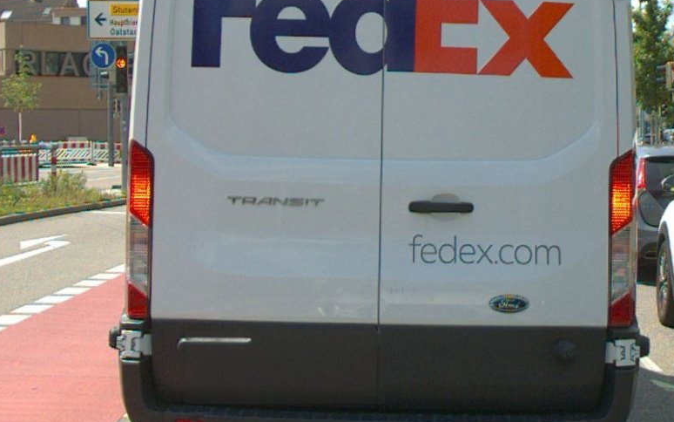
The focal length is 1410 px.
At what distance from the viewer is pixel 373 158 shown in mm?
5194

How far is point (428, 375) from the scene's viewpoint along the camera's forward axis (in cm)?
510

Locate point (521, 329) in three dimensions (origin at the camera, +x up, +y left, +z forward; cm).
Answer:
(-41, -67, 511)

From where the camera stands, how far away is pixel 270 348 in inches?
206

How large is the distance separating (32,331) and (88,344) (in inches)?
35.8

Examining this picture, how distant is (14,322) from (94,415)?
3902 mm

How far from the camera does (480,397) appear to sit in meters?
5.13

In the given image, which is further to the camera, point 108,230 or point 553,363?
point 108,230

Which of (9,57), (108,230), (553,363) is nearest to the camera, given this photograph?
(553,363)

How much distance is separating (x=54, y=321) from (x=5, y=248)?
287 inches

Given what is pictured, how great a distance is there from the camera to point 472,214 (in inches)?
202

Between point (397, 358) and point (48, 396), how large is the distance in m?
3.89

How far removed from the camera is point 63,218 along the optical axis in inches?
957

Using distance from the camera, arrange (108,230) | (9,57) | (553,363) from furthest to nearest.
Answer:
(9,57) > (108,230) > (553,363)

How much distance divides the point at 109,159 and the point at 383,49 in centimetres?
6624

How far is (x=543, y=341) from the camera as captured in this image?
514 centimetres

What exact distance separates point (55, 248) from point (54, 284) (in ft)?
14.2

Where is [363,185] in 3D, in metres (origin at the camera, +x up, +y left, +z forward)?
(0.09, -0.10, 5.18)

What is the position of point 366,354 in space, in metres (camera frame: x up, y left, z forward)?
(-0.49, -0.11, 5.08)

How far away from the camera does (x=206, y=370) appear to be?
17.1 feet

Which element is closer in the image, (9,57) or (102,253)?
(102,253)

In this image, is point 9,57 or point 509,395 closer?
point 509,395

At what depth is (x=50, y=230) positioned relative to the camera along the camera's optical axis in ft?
71.3
